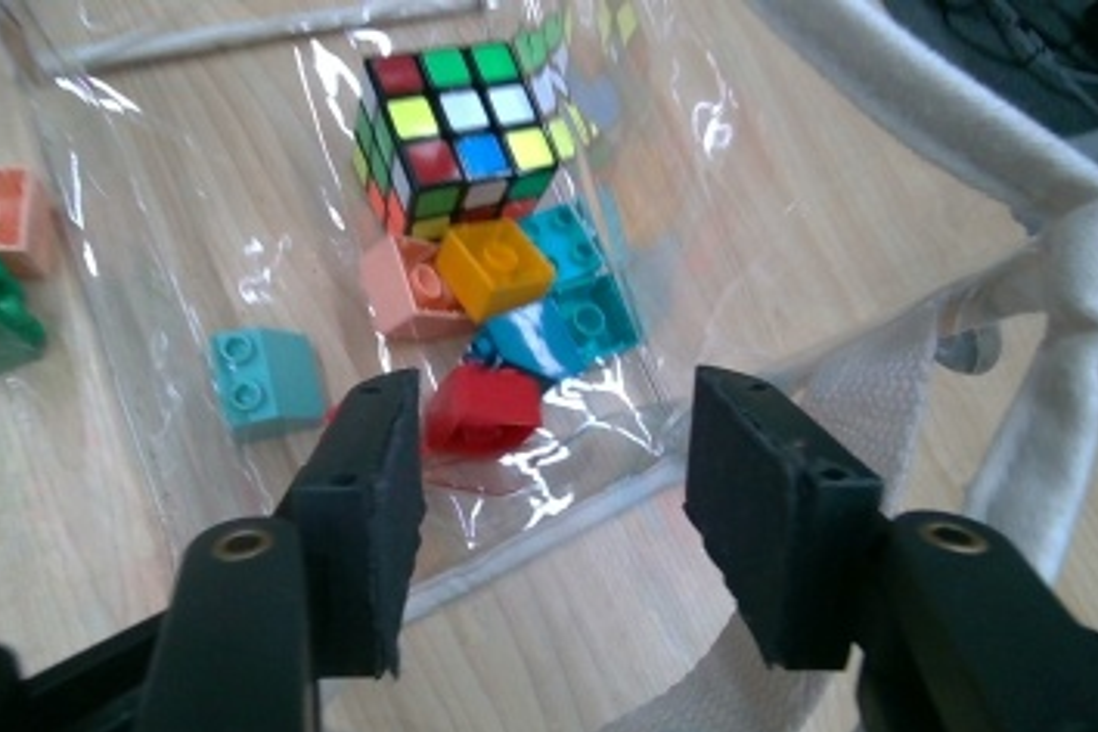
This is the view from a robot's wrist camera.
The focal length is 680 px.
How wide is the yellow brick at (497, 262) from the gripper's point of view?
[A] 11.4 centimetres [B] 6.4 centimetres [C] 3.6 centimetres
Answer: C
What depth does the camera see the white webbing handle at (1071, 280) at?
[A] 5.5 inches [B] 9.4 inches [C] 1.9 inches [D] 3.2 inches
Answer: D
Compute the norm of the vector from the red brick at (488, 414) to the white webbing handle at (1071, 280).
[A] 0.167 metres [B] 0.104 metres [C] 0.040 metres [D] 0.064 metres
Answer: A
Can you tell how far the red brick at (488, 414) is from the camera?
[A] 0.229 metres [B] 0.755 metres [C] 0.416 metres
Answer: A
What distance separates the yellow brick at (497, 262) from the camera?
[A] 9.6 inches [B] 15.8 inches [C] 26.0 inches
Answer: A
